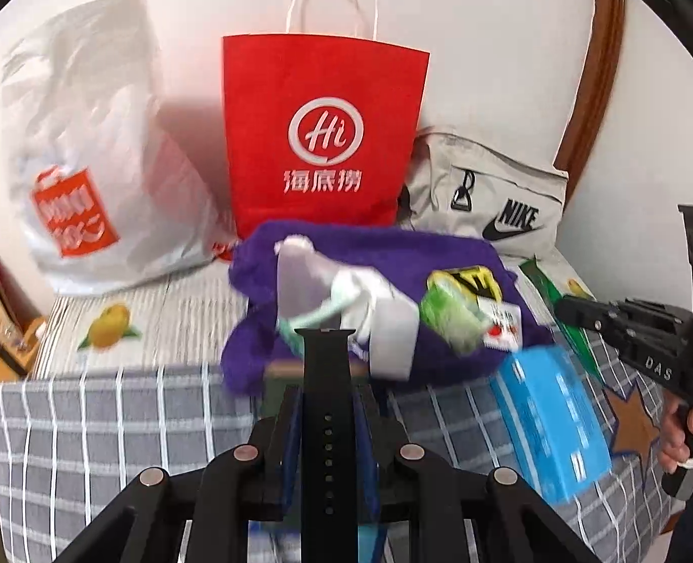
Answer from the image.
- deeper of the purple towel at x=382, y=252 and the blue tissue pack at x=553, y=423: The purple towel
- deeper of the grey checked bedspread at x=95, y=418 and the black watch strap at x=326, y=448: The grey checked bedspread
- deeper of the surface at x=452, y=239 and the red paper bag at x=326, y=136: The surface at x=452, y=239
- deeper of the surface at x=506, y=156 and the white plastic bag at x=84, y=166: The surface at x=506, y=156
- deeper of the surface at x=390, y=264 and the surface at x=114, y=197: The surface at x=390, y=264
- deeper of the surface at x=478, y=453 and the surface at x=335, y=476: The surface at x=478, y=453
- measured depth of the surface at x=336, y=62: 0.270 m
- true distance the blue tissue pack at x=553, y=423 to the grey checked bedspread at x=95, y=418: 0.414 m
